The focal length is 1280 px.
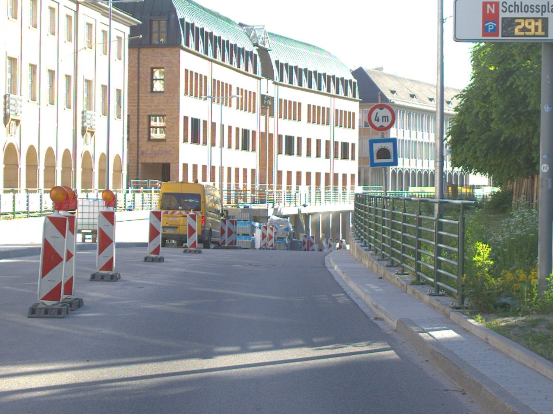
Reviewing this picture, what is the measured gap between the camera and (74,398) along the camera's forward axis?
923 centimetres

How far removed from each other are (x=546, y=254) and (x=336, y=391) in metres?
7.29

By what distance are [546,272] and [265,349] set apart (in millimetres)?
4365

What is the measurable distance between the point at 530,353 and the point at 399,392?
1.47 meters

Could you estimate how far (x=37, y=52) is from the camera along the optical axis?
224 ft

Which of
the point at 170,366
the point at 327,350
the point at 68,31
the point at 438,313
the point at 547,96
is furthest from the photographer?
the point at 68,31

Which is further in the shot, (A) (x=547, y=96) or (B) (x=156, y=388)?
(A) (x=547, y=96)

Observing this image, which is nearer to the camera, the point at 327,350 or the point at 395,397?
the point at 395,397

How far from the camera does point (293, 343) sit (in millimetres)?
13179

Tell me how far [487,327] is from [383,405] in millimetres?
4014

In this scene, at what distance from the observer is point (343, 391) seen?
32.9 ft

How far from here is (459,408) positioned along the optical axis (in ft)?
30.8

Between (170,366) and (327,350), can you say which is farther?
(327,350)

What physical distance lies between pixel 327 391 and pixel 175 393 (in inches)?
47.8

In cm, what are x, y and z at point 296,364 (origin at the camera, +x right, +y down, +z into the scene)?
(18, 141, 1145)

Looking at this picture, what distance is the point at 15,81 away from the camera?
213 ft

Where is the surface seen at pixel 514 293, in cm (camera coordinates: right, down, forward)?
(292, 106, 1575)

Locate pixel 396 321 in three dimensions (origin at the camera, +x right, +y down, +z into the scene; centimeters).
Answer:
(144, 136, 1529)

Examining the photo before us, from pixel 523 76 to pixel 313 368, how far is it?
2956 cm

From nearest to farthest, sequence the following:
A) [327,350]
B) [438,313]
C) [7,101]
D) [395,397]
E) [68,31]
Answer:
[395,397]
[327,350]
[438,313]
[7,101]
[68,31]

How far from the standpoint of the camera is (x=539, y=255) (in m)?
16.5

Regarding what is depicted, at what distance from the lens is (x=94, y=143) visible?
7928cm

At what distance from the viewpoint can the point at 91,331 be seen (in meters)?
13.6
